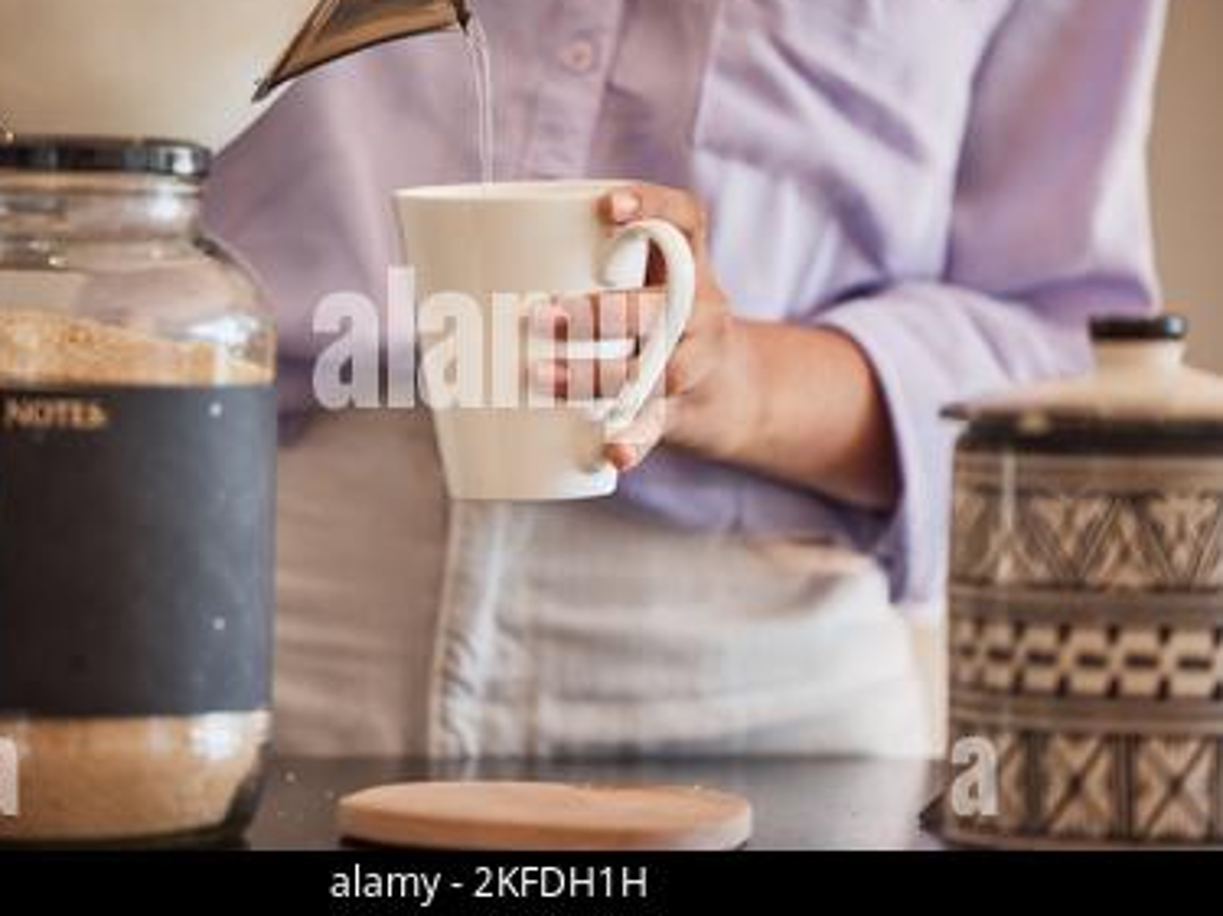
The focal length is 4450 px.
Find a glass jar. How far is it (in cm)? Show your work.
Location: (63, 510)
Opposite edges: (57, 836), (76, 145)
Apparent size = sqrt((76 - 57)**2 + (836 - 145)**2) = 691 px
True size ~ 24.0 cm
Distance from the camera = focal length * true size / apparent size = 4450 * 24.0 / 691 = 154.6 cm
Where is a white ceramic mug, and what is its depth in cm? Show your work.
Location: (516, 275)
Opposite edges: (526, 184), (536, 500)
Apparent size = sqrt((536 - 526)**2 + (500 - 184)**2) = 316 px
True size ~ 11.6 cm
Distance from the camera = focal length * true size / apparent size = 4450 * 11.6 / 316 = 163.4 cm
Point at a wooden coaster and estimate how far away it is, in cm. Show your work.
Location: (546, 816)
Opposite edges: (337, 813), (751, 819)
Apparent size = sqrt((751 - 337)**2 + (819 - 813)**2) = 414 px
True size ~ 14.9 cm
Distance from the camera = focal length * true size / apparent size = 4450 * 14.9 / 414 = 160.2 cm
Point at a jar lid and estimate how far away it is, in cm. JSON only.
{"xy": [73, 154], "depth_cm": 155.3}
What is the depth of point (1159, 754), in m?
1.58
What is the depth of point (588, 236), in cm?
162.1
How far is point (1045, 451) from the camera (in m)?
1.59
